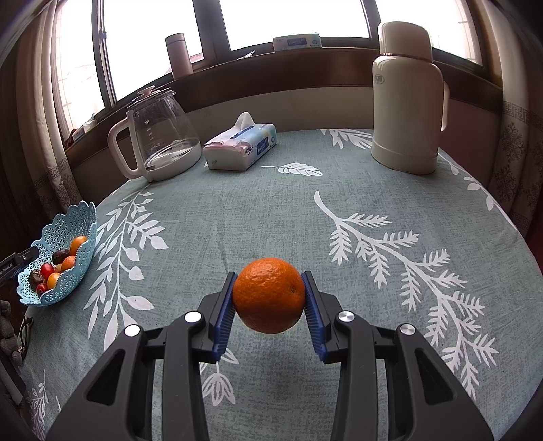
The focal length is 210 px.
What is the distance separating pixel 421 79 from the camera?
0.177 metres

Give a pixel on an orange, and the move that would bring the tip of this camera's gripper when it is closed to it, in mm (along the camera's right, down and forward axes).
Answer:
(269,295), offset (-1, -4, -39)

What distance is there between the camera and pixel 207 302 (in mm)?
91

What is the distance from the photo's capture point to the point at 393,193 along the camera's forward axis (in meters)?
0.228

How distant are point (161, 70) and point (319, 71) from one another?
0.612m

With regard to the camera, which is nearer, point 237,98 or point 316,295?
point 316,295

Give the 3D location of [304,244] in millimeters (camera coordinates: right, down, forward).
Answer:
(33, 19, 197)

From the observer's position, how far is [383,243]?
0.578 ft

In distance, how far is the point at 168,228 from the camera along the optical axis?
0.837 ft

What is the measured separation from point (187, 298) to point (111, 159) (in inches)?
31.98

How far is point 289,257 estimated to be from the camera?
0.187 meters

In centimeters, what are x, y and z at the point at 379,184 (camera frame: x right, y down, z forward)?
(14.7, -5.3, 24.8)

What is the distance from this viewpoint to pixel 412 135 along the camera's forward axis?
23.7cm

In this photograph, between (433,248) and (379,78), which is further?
(379,78)

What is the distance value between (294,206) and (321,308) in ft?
0.542

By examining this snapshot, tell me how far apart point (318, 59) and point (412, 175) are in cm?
39.1

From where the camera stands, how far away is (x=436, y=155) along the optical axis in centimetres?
24.9

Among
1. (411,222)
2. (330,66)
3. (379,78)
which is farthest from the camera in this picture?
(330,66)
